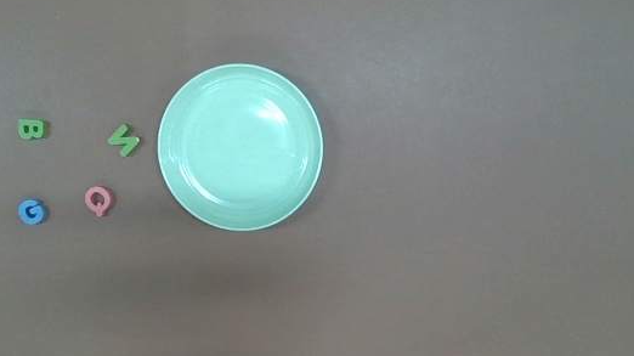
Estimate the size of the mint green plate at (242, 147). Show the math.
Actual size ≈ 19.9 cm
Opposite edges: (230, 230), (250, 65)
Apparent size = sqrt((250 - 230)^2 + (230 - 65)^2) = 166 px
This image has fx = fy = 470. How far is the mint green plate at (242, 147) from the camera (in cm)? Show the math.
Distance from the camera = focal length * actual size / apparent size = 470 * 19.9 / 166 = 56.3 cm
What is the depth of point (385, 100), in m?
0.573
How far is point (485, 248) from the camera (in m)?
0.602
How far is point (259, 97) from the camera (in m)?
0.571
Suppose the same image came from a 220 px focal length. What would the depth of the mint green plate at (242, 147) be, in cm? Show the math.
Distance from the camera = focal length * actual size / apparent size = 220 * 19.9 / 166 = 26.4 cm
